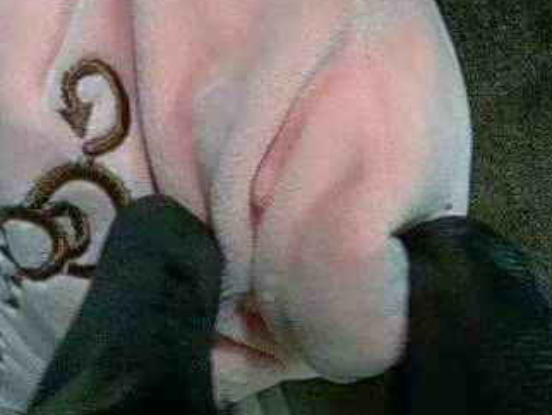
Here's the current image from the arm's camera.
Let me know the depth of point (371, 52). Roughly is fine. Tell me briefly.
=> Point (371, 52) appears at a camera distance of 9 centimeters.
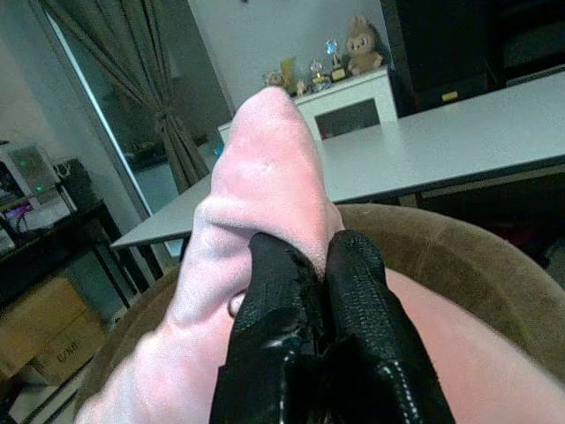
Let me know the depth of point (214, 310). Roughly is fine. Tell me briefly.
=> Point (214, 310) appears at a camera distance of 11 centimeters.
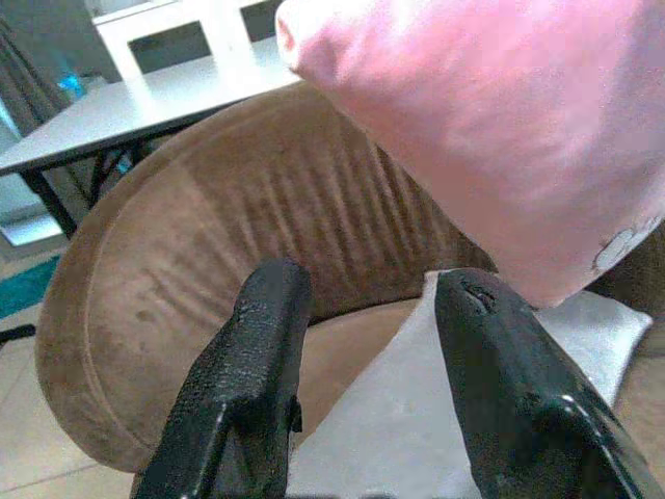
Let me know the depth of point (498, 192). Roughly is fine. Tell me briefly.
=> Point (498, 192) appears at a camera distance of 28 centimeters.
